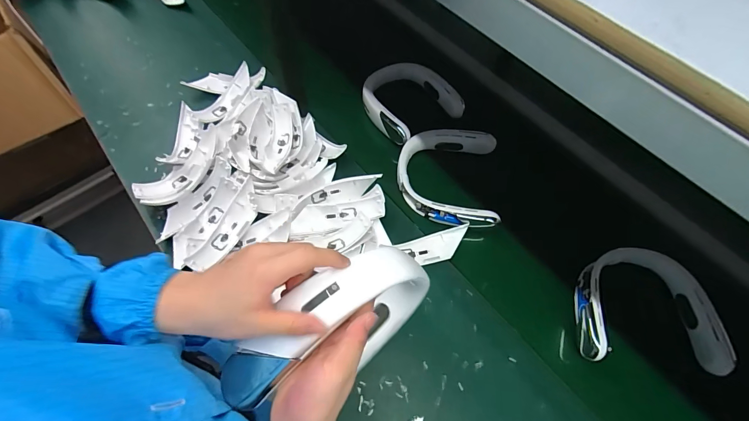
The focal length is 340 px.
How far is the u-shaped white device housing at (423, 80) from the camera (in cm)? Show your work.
Opposite edges: (371, 121), (449, 84)
True size ≈ 20.1 cm
Apparent size = √((449 - 371)² + (121 - 84)²) = 86 px
Depth = focal length × true size / apparent size = 340 × 20.1 / 86 = 79.5 cm
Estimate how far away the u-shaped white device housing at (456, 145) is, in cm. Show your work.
Opposite edges: (401, 148), (494, 148)
True size ≈ 18.8 cm
Apparent size = 494 - 401 = 93 px
Depth = focal length × true size / apparent size = 340 × 18.8 / 93 = 68.7 cm
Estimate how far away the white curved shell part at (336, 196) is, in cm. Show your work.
Opposite edges: (297, 202), (381, 177)
True size ≈ 16.6 cm
Apparent size = √((381 - 297)² + (202 - 177)²) = 88 px
Depth = focal length × true size / apparent size = 340 × 16.6 / 88 = 64.1 cm
